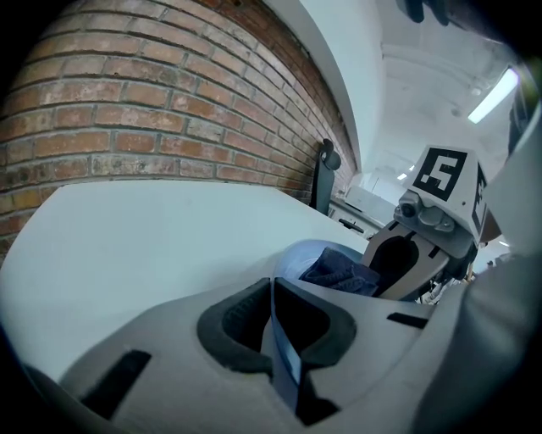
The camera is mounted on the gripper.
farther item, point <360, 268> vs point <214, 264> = point <214, 264>
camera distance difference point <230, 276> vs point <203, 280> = 0.8 in
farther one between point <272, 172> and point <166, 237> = point <272, 172>
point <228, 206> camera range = 12.0 in
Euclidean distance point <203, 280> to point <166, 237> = 3.5 in
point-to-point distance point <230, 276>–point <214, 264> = 1.1 in
